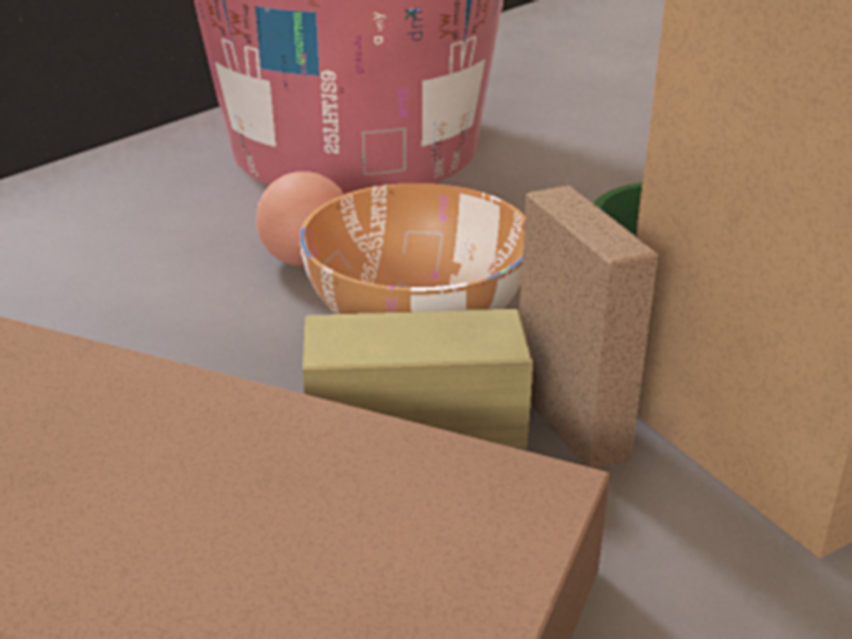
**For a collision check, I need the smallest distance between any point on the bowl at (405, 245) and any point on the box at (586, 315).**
About 0.014 m

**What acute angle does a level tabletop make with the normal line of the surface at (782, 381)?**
About 0°

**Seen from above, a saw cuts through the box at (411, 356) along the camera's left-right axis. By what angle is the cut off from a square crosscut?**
About 86°

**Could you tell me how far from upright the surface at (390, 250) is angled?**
About 37°

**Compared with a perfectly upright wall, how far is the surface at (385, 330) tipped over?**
About 90°

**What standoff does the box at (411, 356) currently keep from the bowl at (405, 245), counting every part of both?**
About 0.010 m

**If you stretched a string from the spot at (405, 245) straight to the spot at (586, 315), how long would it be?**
About 0.136 m

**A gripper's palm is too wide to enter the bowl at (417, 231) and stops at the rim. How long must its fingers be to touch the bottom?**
About 0.037 m

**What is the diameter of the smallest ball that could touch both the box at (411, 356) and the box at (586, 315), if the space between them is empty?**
About 0.003 m

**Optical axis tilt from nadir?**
About 59°

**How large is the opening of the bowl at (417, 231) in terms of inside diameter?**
About 0.084 m

